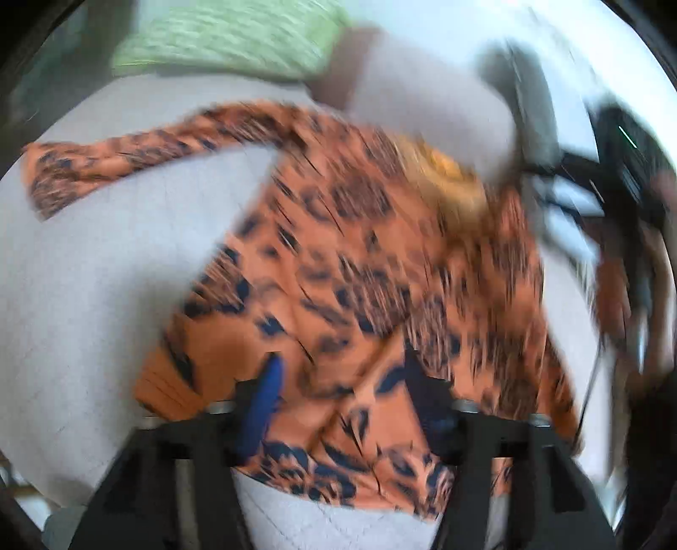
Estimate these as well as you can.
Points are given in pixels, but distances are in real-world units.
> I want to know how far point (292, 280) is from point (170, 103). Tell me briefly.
Approximately 34.4 centimetres.
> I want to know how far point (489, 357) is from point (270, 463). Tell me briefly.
Approximately 22.7 centimetres.
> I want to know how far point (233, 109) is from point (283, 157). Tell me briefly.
Approximately 9.8 centimetres.
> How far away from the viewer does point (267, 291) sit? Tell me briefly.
The camera is 18.2 centimetres from point (267, 291).
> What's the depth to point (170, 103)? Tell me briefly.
About 26.0 centimetres.
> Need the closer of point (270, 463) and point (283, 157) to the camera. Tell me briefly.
Point (270, 463) is nearer the lens.
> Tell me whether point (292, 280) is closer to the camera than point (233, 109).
yes
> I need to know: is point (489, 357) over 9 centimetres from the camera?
yes
